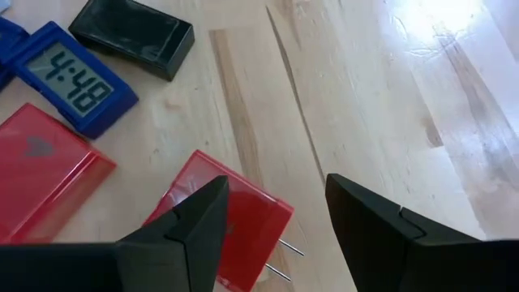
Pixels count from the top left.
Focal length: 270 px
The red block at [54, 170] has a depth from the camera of 4.6 inches.
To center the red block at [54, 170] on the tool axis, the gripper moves 4.0 inches to the left and 0.2 inches up.
